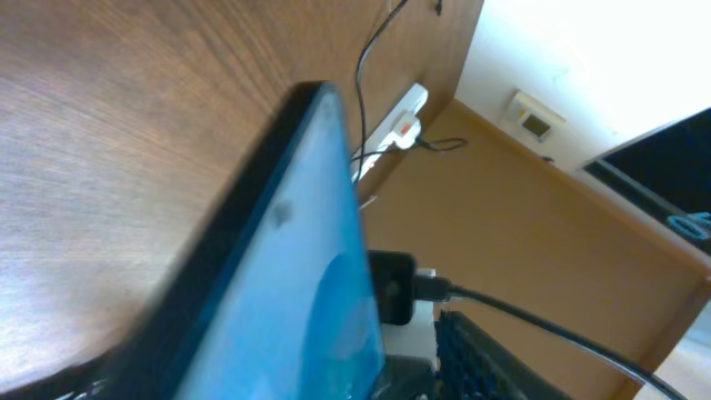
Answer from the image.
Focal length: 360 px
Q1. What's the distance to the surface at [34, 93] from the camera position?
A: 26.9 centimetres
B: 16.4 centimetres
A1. B

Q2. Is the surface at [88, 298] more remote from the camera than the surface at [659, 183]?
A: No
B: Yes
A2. A

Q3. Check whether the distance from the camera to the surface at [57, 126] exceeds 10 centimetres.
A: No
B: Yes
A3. B

